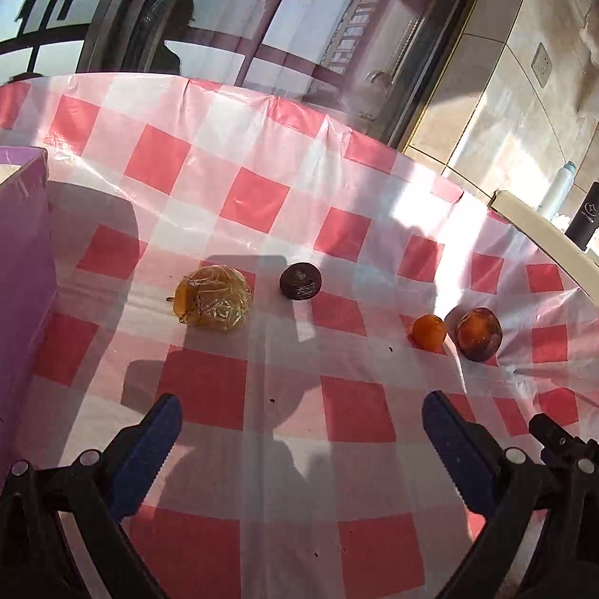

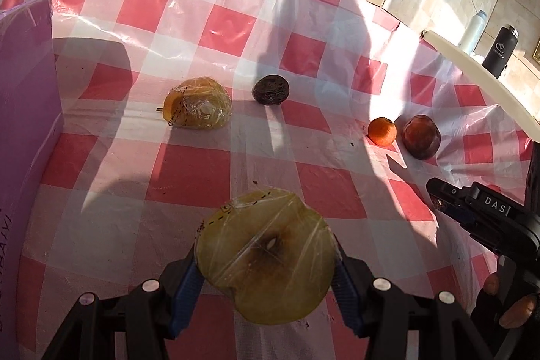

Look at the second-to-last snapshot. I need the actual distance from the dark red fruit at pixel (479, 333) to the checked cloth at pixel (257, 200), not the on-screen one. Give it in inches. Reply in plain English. I get 11.3 inches.
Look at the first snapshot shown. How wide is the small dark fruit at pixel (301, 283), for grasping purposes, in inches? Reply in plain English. About 1.5 inches, judging by the image.
